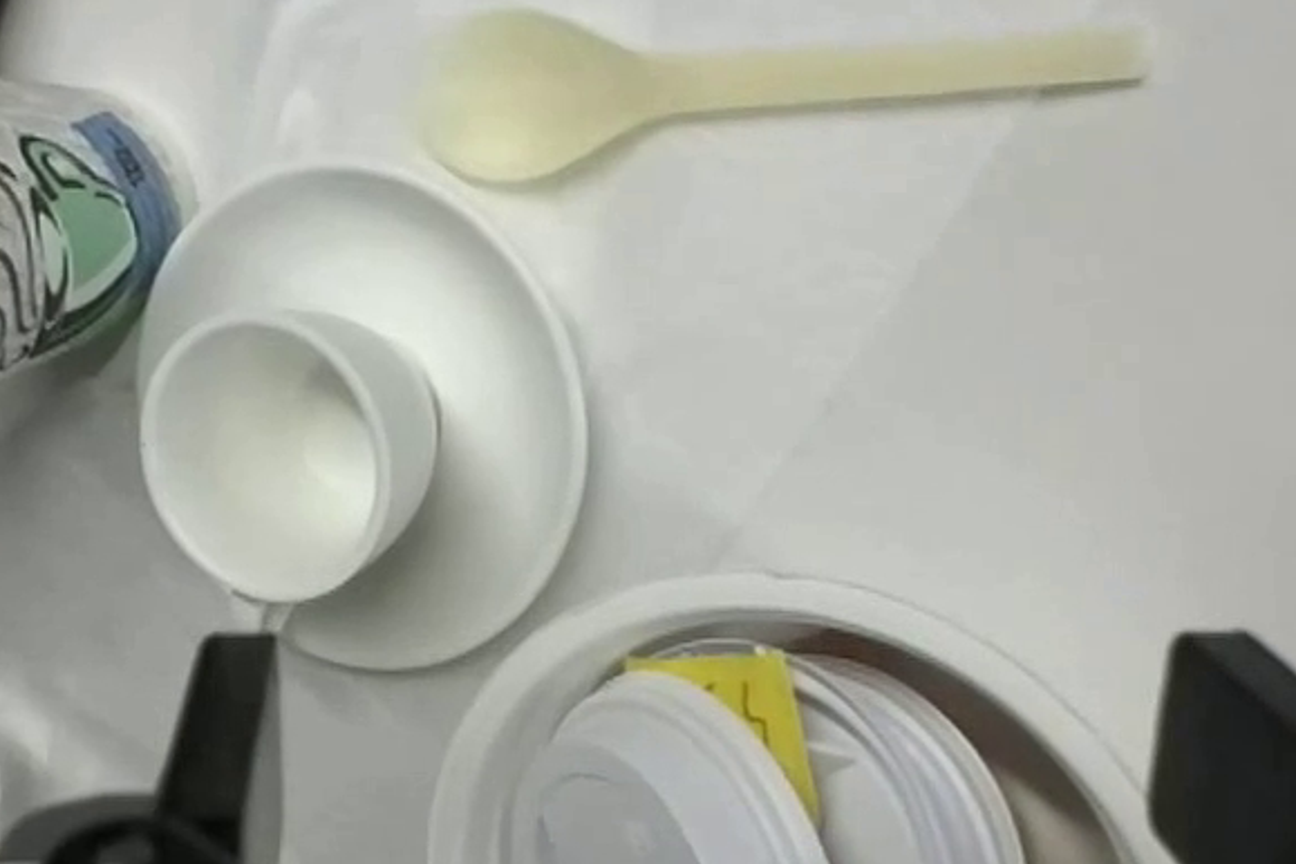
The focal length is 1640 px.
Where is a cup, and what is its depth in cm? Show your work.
Pixel: (289, 399)
Edge pixels: (142, 457), (433, 457)
Size in the image = 433 - 142 = 291 px
Actual size ~ 6.1 cm
Depth = focal length * actual size / size in the image = 1640 * 6.1 / 291 = 34.4 cm
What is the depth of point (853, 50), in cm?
30.9
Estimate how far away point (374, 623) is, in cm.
39.5
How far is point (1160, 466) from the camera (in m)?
0.304
